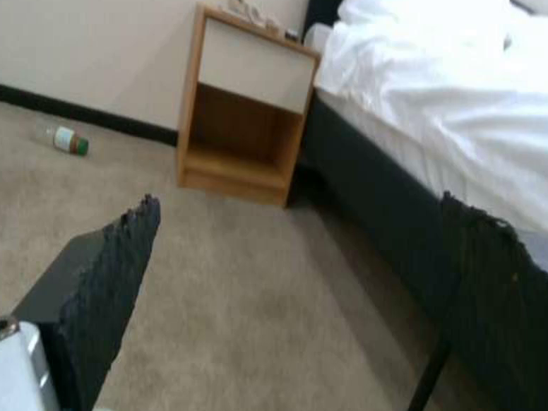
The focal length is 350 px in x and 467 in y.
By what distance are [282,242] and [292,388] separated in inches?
18.07

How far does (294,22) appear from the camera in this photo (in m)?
1.373

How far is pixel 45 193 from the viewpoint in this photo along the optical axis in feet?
2.918

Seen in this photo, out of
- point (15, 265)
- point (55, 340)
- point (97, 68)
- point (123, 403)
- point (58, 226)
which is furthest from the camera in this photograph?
point (97, 68)

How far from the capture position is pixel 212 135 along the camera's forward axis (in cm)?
141.4

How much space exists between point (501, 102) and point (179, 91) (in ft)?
3.666

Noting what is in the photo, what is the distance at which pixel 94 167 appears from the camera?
1079 millimetres

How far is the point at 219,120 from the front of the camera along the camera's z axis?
55.42 inches

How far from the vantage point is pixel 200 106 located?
4.496 feet

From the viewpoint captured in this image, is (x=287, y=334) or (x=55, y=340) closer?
(x=55, y=340)

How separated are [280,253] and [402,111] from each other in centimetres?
47.0

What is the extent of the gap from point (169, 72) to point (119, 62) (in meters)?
0.179

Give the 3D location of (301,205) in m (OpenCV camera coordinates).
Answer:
(0.109, 0.001, 1.352)

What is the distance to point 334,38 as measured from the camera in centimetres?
105.4

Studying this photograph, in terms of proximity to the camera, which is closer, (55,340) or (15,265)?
(55,340)

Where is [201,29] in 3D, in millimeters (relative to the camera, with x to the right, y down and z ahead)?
(-212, -387, 1007)

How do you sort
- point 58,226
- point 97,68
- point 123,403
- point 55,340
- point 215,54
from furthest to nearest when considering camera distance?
point 97,68 > point 215,54 > point 58,226 > point 123,403 > point 55,340

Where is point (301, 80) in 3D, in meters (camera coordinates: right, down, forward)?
(0.092, -0.307, 1.133)

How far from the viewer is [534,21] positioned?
1431mm

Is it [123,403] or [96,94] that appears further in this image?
[96,94]

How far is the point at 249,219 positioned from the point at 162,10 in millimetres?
662

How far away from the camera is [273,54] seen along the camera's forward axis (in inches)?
42.64

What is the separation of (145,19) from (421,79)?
985mm
